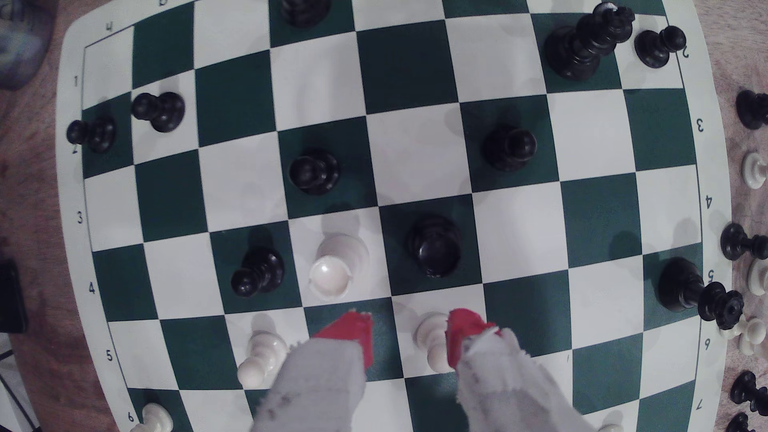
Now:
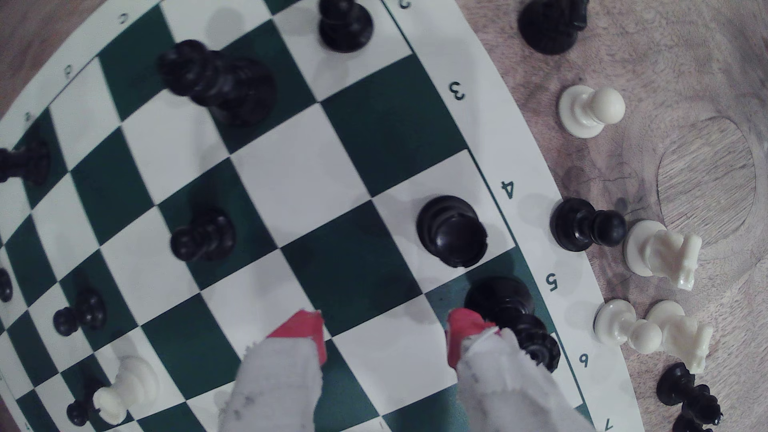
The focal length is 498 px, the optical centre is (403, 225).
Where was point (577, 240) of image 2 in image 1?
[737, 251]
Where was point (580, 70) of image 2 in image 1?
[757, 144]
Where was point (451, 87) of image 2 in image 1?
[698, 121]
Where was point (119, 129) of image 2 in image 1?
[442, 22]
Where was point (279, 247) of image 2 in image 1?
[562, 181]
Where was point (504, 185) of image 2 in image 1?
[707, 198]
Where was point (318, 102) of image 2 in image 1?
[622, 89]
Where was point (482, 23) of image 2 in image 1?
[720, 88]
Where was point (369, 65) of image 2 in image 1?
[658, 81]
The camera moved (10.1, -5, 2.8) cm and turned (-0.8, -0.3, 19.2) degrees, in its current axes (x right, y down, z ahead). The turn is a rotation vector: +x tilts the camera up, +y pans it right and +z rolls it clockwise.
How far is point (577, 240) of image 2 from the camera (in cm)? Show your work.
In image 1: (737, 251)
Lens distortion: too large to triangulate
Depth by eye: about 16.0 cm
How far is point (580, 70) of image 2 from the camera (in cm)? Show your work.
In image 1: (757, 144)
Lens distortion: too large to triangulate
Depth by eye: about 16.2 cm
